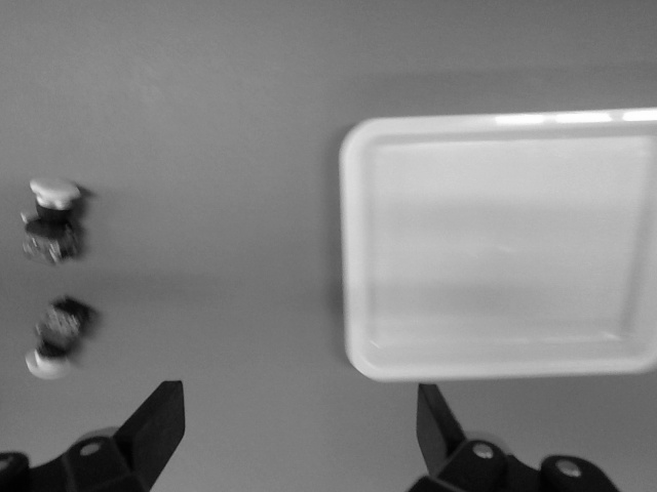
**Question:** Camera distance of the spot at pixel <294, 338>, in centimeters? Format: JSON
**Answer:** {"answer_cm": 44.0}

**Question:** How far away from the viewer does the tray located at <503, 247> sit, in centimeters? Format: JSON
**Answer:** {"answer_cm": 40.8}

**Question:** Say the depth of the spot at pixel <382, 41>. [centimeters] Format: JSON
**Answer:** {"answer_cm": 36.1}

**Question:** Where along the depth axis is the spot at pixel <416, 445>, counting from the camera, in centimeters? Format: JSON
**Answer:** {"answer_cm": 47.3}

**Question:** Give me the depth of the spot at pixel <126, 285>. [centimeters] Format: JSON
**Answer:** {"answer_cm": 42.7}

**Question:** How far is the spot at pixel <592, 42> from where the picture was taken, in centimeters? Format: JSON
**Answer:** {"answer_cm": 35.8}

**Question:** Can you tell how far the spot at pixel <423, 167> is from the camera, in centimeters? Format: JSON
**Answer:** {"answer_cm": 39.0}

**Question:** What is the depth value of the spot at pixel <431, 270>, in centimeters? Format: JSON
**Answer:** {"answer_cm": 41.6}

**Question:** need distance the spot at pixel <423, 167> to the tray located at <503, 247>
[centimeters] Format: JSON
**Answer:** {"answer_cm": 11.9}

